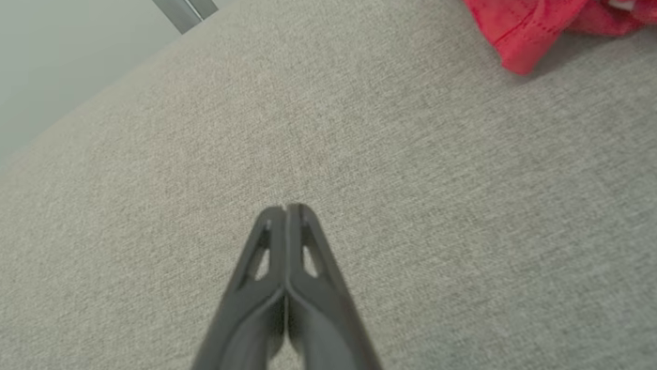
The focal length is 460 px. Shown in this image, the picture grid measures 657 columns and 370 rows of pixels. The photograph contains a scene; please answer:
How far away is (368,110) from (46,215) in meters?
0.239

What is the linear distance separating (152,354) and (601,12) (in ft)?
0.694

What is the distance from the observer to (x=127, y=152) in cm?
29.0

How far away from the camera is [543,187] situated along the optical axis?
15.6 cm

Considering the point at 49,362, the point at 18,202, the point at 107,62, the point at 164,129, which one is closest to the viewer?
the point at 49,362

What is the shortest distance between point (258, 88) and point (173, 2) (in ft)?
1.575

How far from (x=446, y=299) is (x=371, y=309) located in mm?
24

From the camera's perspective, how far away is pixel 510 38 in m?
0.177

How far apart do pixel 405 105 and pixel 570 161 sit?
2.63 inches

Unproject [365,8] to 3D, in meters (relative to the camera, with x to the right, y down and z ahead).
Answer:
(0.020, -0.096, 0.256)

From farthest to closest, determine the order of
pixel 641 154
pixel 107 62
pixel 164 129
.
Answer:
pixel 107 62 > pixel 164 129 > pixel 641 154

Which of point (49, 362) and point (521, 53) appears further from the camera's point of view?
point (49, 362)

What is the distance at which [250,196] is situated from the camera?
209 mm

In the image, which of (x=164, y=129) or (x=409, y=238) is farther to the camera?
(x=164, y=129)

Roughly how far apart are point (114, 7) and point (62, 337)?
55.9 cm

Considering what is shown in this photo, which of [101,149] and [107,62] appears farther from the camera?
[107,62]

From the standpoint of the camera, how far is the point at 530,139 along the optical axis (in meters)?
0.167

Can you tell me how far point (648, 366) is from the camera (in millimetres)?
121

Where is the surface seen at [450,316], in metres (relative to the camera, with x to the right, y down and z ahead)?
(0.037, 0.040, 0.146)

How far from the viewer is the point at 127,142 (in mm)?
299

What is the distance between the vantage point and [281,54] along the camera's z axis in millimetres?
267

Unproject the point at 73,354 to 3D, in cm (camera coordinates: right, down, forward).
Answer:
(-12.0, 8.1, 20.5)

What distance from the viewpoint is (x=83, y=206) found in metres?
0.280
